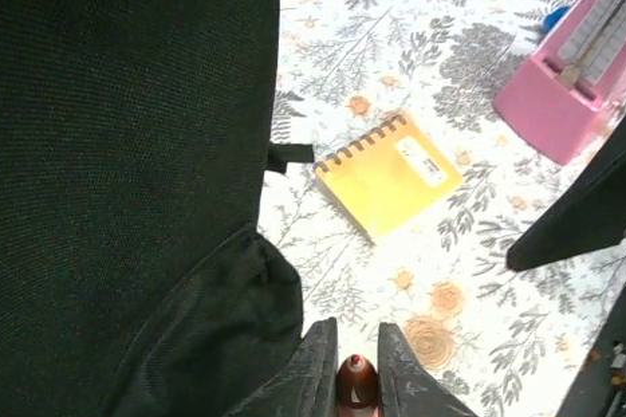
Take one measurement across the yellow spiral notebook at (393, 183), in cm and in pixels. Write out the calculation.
Actual size ~ 8.3 cm
Edges: (362, 136), (415, 215)
Apparent size = sqrt((415 - 362)**2 + (215 - 136)**2) = 95 px
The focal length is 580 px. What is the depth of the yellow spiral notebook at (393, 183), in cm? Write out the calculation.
Distance = focal length * actual size / apparent size = 580 * 8.3 / 95 = 50.7 cm
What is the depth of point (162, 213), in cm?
17.7
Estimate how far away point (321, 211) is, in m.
0.47
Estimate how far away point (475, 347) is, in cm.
43.9
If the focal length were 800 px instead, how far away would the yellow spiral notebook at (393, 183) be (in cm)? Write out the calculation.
Distance = focal length * actual size / apparent size = 800 * 8.3 / 95 = 69.9 cm
